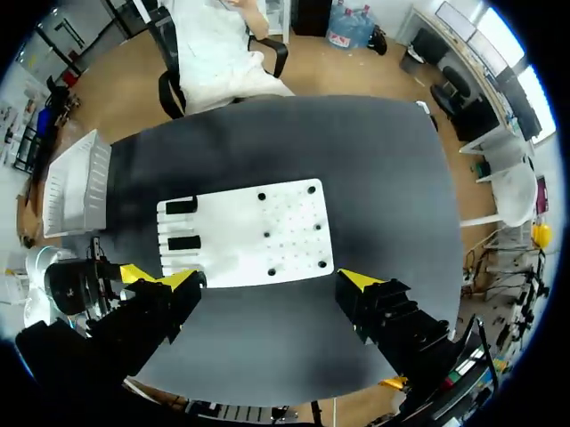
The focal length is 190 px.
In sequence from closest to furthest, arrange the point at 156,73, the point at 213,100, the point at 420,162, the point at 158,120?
the point at 420,162 < the point at 213,100 < the point at 158,120 < the point at 156,73

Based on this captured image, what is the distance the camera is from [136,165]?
0.33 metres

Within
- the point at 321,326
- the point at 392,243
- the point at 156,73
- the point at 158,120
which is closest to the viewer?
the point at 321,326

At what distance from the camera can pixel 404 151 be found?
0.32 metres

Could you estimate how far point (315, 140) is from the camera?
0.32 metres

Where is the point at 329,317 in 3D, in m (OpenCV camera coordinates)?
(0.094, 0.190, 0.278)

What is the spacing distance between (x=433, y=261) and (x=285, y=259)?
328 mm

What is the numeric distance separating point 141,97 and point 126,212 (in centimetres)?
168.2

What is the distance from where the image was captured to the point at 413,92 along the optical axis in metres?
1.21

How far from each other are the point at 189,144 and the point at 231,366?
0.45 metres

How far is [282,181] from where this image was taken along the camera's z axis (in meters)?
0.31

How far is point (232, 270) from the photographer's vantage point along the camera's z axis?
0.943 feet

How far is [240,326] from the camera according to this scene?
277 millimetres

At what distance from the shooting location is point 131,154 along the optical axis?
331 mm

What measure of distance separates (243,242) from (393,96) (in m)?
1.73

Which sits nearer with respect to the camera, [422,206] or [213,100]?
[422,206]

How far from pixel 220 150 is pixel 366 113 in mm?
314

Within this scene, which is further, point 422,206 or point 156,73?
point 156,73

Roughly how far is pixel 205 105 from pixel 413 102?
28.23 inches

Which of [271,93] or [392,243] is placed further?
[271,93]

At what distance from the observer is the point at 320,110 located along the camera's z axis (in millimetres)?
335

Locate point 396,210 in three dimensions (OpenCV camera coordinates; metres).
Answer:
(0.232, 0.005, 0.305)

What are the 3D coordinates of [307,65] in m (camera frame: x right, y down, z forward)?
(0.275, -1.190, 1.227)
